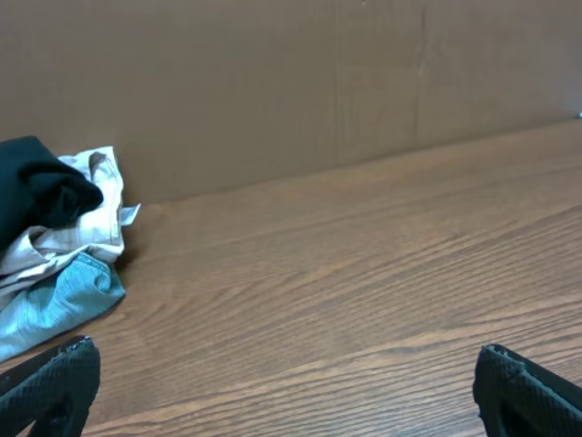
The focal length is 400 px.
| the black cloth seen at (x=1, y=188) depth along approach from the jaw tips | 0.229 metres |
| TCP to the blue cloth seen at (x=74, y=295) along tool axis | 0.217 metres |
| the black cloth seen at (x=1, y=188) offset left or right of the fingertips | 0.238 metres to the left |
| the blue cloth seen at (x=74, y=295) lateral offset from jaws | 0.195 metres to the left |
